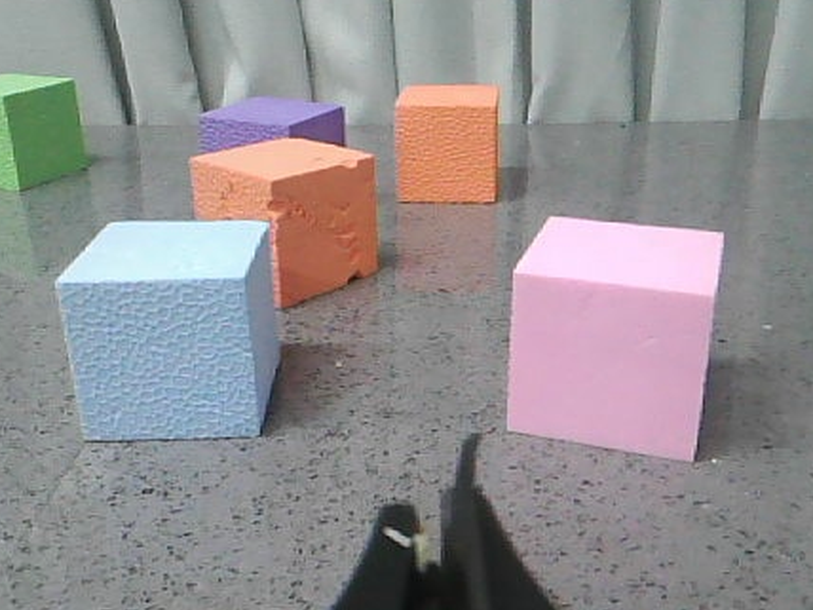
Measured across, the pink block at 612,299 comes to 6.1 cm.
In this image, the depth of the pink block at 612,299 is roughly 29.0 cm.
